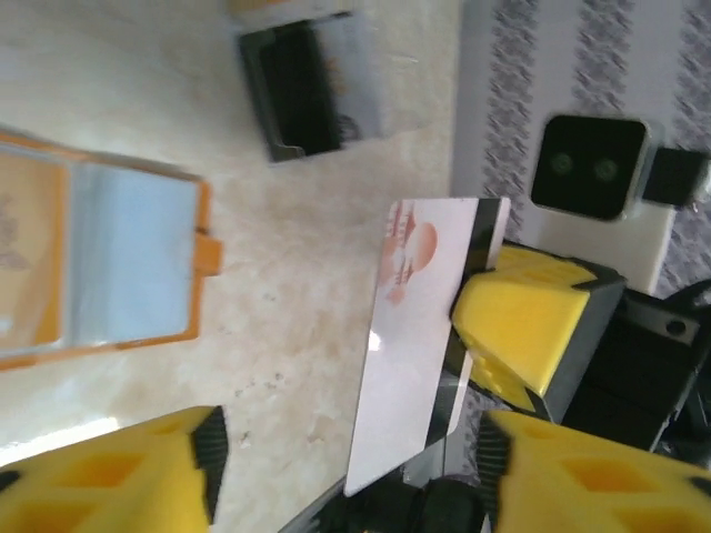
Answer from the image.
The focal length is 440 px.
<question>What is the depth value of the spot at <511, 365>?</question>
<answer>Approximately 12.8 centimeters.</answer>
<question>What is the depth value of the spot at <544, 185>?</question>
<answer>Approximately 19.4 centimeters.</answer>
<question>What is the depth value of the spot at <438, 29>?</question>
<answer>Approximately 62.7 centimeters.</answer>
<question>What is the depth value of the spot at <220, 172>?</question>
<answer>Approximately 30.3 centimeters.</answer>
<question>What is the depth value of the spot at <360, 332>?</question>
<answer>Approximately 49.5 centimeters.</answer>
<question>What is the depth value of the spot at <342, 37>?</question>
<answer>Approximately 29.9 centimeters.</answer>
